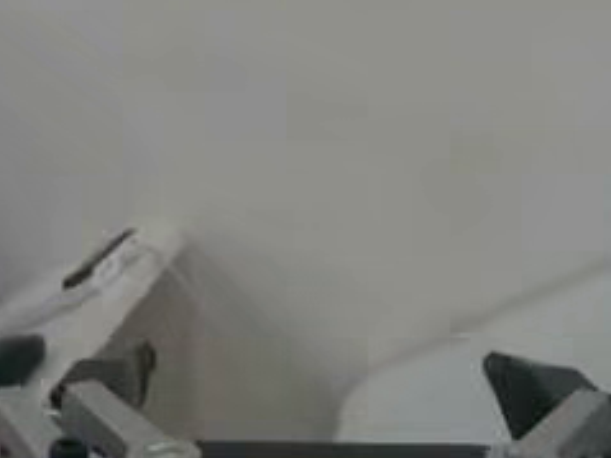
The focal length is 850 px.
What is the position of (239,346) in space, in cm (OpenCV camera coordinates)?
(-6.4, 11.0, 80.9)

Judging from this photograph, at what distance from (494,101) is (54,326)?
400 millimetres

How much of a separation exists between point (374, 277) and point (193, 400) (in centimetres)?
22.7

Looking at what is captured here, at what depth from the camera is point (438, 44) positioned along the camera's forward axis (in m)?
0.681

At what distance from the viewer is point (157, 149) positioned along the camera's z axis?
0.770 meters

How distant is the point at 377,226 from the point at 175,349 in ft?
0.782

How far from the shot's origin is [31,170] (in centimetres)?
80.9

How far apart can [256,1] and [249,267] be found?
240 millimetres

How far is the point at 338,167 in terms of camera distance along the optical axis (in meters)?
0.733

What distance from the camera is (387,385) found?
740 mm

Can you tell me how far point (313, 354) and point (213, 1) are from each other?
0.331 meters

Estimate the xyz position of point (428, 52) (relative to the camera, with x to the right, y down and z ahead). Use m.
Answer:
(0.100, -0.145, 0.684)

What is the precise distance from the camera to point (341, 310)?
0.771 meters

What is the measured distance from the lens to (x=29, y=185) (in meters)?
0.816

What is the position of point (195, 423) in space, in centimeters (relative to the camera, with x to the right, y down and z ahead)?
(-10.9, 18.9, 84.2)

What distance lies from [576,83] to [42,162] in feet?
1.612

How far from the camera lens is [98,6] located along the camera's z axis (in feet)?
2.433

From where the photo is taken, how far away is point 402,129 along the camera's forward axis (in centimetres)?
70.9
